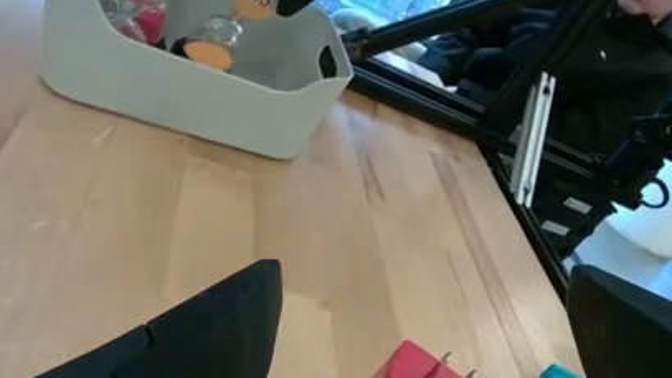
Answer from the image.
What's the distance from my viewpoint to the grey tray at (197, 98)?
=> Its depth is about 35.7 centimeters.
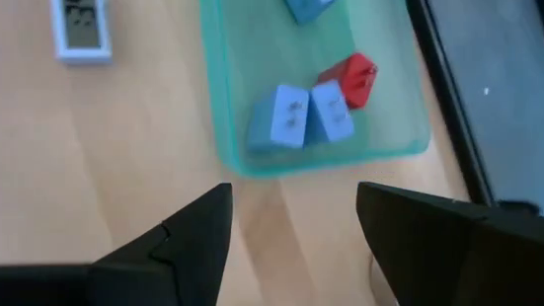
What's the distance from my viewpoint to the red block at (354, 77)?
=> Its depth is about 27.1 centimeters.
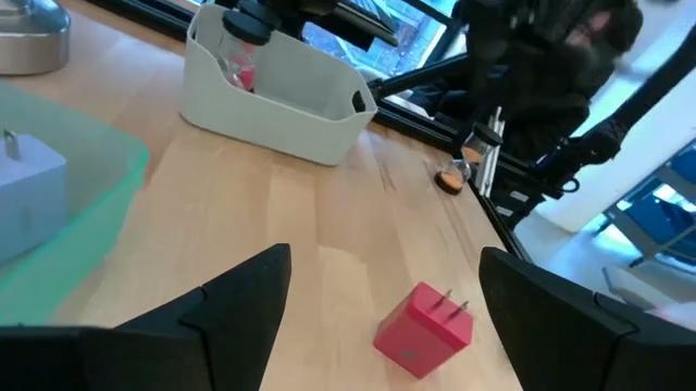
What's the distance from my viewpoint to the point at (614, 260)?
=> Its depth is about 321.1 centimeters.
